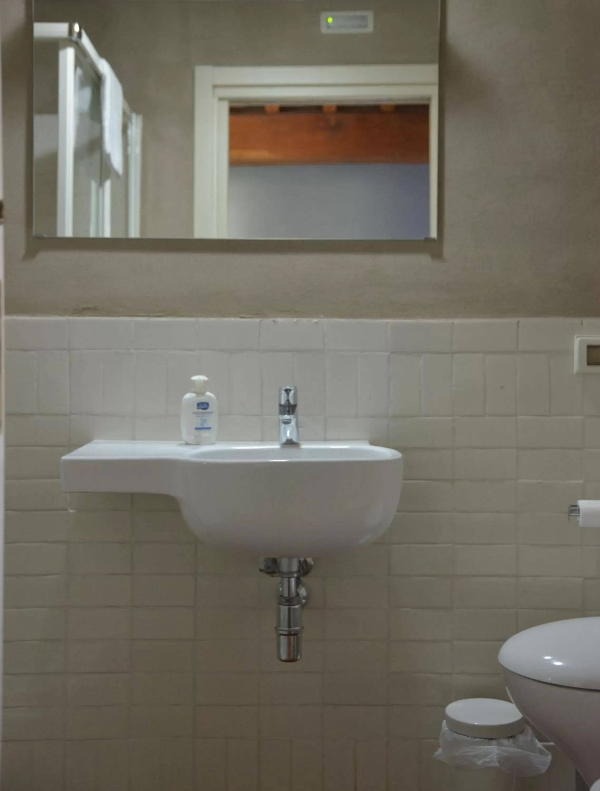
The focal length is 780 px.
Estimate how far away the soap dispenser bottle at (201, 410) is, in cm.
162.7
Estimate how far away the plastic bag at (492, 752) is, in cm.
150.9
